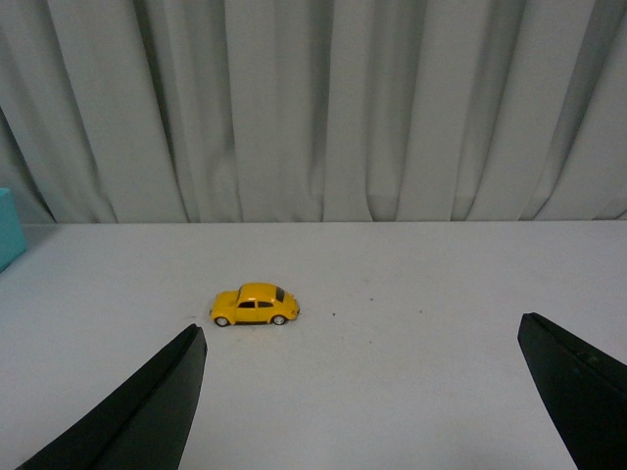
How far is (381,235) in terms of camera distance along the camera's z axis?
26.37 inches

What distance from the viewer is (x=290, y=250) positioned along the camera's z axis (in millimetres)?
633

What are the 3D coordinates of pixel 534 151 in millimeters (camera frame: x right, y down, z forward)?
(329, -132, 577)

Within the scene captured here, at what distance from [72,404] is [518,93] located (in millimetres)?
656

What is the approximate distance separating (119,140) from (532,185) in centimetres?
63.3

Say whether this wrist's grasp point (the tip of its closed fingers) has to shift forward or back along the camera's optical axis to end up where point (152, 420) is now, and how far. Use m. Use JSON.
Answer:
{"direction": "back", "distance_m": 0.027}

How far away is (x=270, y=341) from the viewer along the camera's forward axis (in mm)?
450

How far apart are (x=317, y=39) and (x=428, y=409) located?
45.9cm

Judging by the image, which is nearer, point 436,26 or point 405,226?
point 436,26

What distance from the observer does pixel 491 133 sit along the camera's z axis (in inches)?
23.20

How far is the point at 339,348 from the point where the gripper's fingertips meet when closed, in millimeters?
354

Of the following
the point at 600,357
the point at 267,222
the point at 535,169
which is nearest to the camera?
the point at 600,357

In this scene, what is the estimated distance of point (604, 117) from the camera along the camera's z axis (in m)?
0.547

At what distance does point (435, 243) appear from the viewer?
2.121 ft

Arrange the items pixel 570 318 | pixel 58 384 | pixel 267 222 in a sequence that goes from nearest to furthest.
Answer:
pixel 58 384
pixel 570 318
pixel 267 222

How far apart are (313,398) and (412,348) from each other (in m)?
0.129

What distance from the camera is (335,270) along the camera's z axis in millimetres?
578

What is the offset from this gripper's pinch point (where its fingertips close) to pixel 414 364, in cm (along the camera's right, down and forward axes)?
(10.0, 11.2, 31.6)

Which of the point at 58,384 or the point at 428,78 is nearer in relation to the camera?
the point at 58,384

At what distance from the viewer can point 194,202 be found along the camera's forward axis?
25.58 inches

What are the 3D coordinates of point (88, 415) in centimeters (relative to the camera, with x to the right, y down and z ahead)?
(-4.0, 3.1, 6.8)

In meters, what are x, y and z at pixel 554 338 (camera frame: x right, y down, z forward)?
(0.053, 0.022, 0.086)

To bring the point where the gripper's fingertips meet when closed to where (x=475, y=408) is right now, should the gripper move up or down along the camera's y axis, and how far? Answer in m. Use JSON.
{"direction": "down", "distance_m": 0.140}

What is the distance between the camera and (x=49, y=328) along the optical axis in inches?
18.55

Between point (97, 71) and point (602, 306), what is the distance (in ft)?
2.379

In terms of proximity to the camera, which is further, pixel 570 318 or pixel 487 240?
pixel 487 240

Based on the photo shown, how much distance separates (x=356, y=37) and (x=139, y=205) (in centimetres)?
41.6
